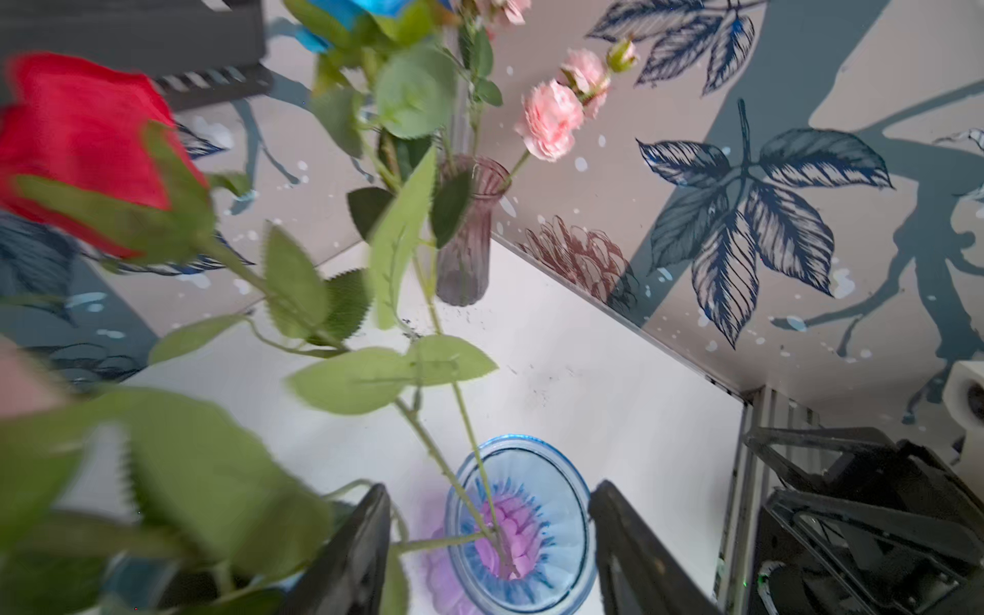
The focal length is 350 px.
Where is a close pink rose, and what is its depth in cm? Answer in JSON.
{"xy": [551, 105], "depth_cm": 36.1}
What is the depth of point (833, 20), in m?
0.352
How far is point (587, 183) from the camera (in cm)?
61.0
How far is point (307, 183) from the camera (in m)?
0.533
